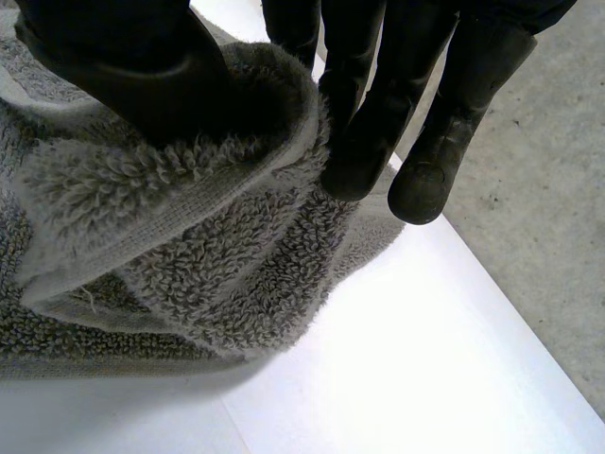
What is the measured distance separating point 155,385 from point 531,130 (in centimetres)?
59.6

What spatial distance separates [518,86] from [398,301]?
42.7cm

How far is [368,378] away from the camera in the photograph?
22.3 centimetres

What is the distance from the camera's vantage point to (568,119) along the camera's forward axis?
51.5cm

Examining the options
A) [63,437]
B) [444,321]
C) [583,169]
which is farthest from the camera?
[583,169]

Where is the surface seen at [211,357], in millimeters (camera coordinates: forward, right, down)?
(163, -39, 59)

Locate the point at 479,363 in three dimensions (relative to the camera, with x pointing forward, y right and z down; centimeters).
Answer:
(34.6, 16.9, 13.1)

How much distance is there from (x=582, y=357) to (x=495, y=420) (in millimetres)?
353

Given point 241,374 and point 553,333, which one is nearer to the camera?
point 241,374

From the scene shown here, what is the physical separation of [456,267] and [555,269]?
6.88 inches

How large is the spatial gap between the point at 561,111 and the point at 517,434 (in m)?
0.437

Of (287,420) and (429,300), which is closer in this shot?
(287,420)

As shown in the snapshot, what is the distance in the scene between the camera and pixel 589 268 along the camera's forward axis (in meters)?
0.521

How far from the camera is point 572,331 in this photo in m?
0.541

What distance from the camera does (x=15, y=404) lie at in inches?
4.46

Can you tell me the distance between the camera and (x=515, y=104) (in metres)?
0.547

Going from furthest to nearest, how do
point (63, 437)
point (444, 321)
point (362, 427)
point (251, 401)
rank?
point (444, 321), point (362, 427), point (251, 401), point (63, 437)

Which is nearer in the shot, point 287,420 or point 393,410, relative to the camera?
point 287,420

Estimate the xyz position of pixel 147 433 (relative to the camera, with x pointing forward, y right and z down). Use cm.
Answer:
(13.0, -5.3, 7.4)

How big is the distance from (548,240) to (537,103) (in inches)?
7.88

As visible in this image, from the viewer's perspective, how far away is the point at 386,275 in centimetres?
32.3

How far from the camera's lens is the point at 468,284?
19.25 inches

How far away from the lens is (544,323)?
55.9 cm
